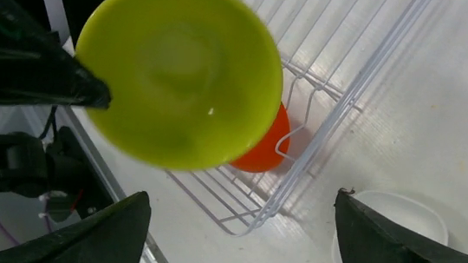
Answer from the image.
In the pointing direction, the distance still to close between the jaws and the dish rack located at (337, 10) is 34.9 centimeters.
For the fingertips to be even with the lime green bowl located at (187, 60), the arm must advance 9.1 centimeters.
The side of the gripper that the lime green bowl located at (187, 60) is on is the left.
